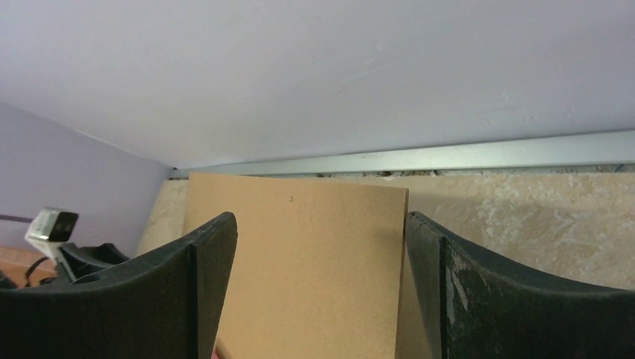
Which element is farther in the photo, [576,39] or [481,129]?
[481,129]

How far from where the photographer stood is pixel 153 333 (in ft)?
0.252

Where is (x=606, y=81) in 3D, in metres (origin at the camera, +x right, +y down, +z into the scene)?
(0.146, -0.053, 0.166)

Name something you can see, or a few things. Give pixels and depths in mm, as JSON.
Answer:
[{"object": "back wall rail", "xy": [449, 157], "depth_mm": 259}]

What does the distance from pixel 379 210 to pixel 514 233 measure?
0.330 ft

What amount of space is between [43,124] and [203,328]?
82.7 cm

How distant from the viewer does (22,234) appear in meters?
0.673

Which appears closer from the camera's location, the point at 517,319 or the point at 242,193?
the point at 517,319

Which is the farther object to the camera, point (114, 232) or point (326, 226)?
point (114, 232)

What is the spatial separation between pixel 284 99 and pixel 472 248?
228 millimetres

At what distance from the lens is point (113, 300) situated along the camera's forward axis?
6.2 centimetres

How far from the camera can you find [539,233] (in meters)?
0.194

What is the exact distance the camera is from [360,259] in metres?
0.174

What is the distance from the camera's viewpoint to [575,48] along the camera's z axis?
0.152 metres

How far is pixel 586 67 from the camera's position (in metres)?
0.161

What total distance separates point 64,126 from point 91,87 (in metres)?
0.400

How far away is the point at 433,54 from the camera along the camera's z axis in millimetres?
183

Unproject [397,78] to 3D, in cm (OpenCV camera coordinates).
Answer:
(4.8, -7.0, 21.3)
